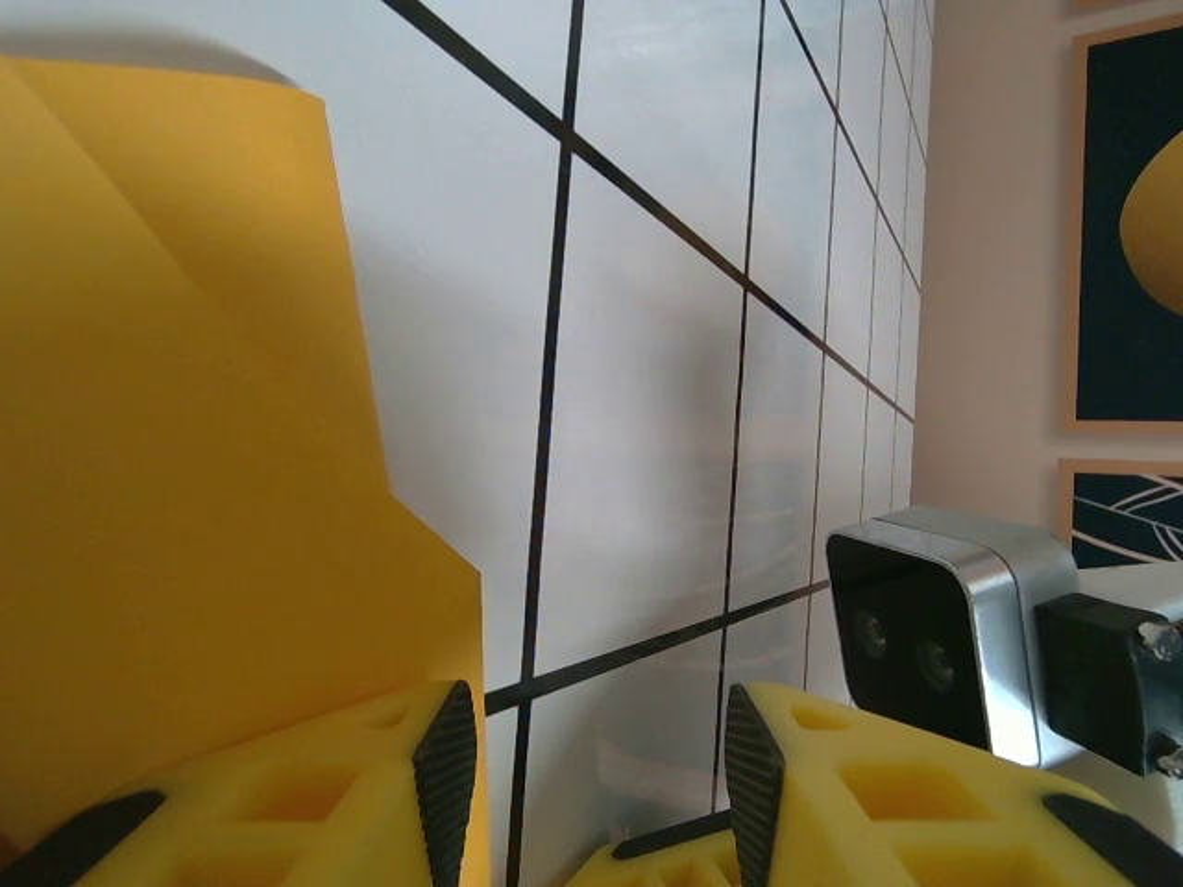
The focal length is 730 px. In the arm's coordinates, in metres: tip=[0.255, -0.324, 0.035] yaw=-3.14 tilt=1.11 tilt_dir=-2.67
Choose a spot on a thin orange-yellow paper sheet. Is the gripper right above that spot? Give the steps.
Thin orange-yellow paper sheet: pixel (219, 577)
Where the gripper would land: (449, 679)
Error right in the picture ≈ -0.035 m
Error up in the picture ≈ 0.021 m
Picture right, in the arm's axes = (cos(yaw), sin(yaw)) = (cos(-3.14), sin(-3.14)) = (-1.000, -0.002)
Picture up, in the arm's axes = (-sin(yaw), cos(yaw)) = (0.002, -1.000)
Move = error right × picture right + error up × picture up = -0.035 × (-1.000, -0.002) + 0.021 × (0.002, -1.000) = (0.035, -0.021) m
New position = tip + move = (0.255, -0.324) + (0.035, -0.021) = (0.290, -0.345) m
Distance to move = √(0.035² + (-0.021)²) = 0.041 m
Lined up (within 0.02 m)? 0.041 ≥ 0.02, so no
